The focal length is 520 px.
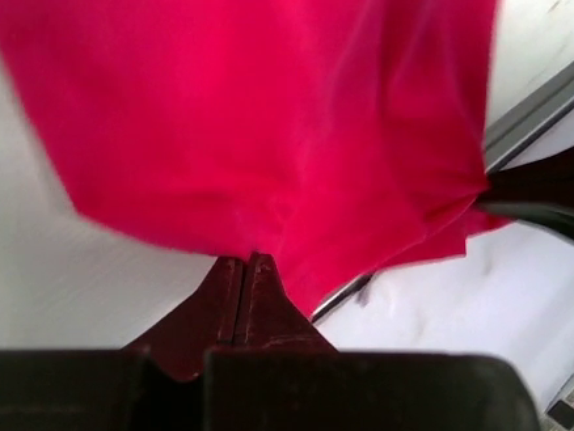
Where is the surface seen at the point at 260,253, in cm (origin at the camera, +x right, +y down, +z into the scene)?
(-0.7, 1.0, 14.2)

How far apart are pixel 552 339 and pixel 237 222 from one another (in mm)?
475

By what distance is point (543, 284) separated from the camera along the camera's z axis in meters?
0.432

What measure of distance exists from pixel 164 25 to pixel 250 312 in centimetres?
8.8

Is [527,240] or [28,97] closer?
[28,97]

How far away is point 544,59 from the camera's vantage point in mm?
277

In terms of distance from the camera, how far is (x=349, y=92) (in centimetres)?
19.5

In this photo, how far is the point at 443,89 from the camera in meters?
0.209

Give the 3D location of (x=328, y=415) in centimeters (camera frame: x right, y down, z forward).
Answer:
(0.3, 1.3, 3.2)

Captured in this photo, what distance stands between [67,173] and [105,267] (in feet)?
0.128

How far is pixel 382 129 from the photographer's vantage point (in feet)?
0.687

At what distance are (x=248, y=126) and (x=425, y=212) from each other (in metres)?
0.088

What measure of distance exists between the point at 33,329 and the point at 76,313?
14 millimetres

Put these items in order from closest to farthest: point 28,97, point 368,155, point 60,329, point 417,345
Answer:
point 28,97, point 60,329, point 368,155, point 417,345

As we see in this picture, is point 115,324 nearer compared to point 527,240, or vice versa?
point 115,324

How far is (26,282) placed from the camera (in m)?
0.157

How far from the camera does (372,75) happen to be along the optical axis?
19.8 centimetres

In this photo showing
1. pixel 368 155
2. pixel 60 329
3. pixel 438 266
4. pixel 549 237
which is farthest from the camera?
pixel 549 237

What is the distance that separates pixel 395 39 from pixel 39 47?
0.126 m

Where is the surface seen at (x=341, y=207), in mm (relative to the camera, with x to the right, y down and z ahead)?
(22, -3, 209)

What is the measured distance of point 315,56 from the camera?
17.5cm

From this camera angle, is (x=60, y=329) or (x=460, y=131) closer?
(x=60, y=329)

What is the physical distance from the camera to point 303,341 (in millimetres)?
84
